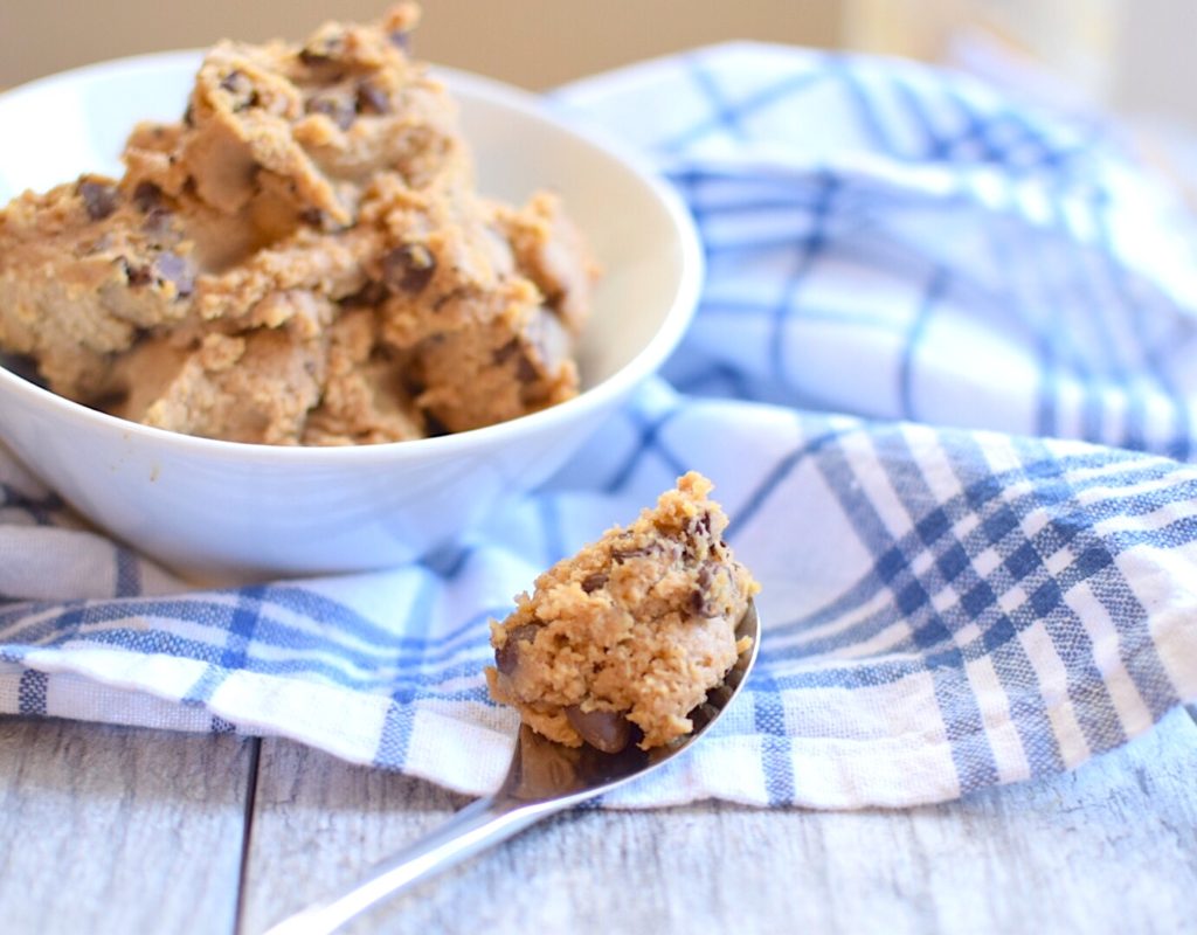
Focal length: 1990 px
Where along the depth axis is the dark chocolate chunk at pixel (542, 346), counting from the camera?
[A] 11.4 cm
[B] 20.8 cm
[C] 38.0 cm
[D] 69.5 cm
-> [C]
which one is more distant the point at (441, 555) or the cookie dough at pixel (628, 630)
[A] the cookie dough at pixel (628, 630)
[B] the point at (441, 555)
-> [B]
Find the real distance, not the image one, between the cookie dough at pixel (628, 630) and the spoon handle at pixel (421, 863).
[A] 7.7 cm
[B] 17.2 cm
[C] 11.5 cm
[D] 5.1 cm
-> [D]
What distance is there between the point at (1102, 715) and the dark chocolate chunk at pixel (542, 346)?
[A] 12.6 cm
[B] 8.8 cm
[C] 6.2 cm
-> [A]
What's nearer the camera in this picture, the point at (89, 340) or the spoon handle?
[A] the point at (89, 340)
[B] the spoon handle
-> [B]
